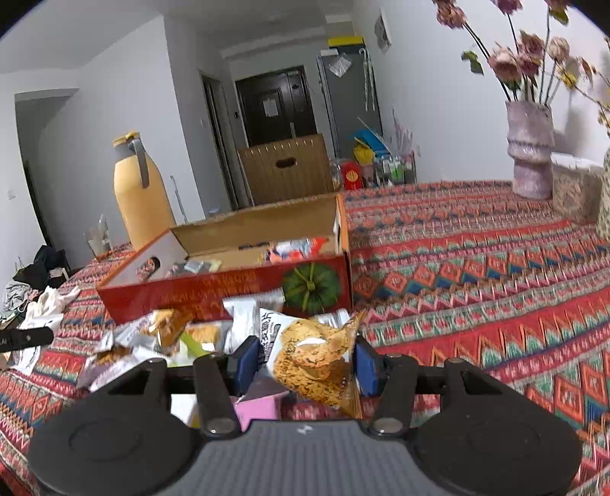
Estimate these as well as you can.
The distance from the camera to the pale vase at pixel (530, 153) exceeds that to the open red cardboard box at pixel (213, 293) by 6.4 inches.
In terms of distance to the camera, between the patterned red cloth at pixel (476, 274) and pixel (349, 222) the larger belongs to pixel (349, 222).
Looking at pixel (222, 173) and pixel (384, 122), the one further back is pixel (222, 173).
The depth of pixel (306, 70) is 148.6 inches.
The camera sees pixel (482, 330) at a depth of 8.7 inches.
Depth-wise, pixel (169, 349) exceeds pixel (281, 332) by 4.5 inches.
